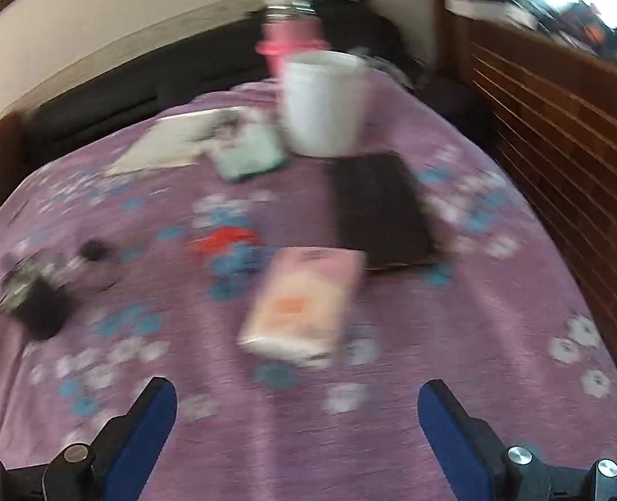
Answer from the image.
[request] what depth is the spot at (199, 31) at
Use centimetres.
[reply] 137.7 cm.
[request] How far do you reckon the spot at (193, 327) is from the spot at (562, 337), in centimetres?
[reply] 24.9 cm.
[request] Say the depth of the spot at (323, 177). Use centimetres.
[reply] 34.8 cm.
[request] Give the 3D distance separating the spot at (199, 31) and the spot at (51, 159). Use centimetres.
[reply] 95.9 cm.
[request] Along the viewing direction, how far away is the spot at (33, 240), in centimetres?
[reply] 39.0 cm.
[request] Distance, the spot at (247, 45) to the spot at (33, 240), in centimetres?
[reply] 126.0 cm.
[request] what is distance of the spot at (247, 45) to the camera
Use centimetres.
[reply] 129.5 cm.
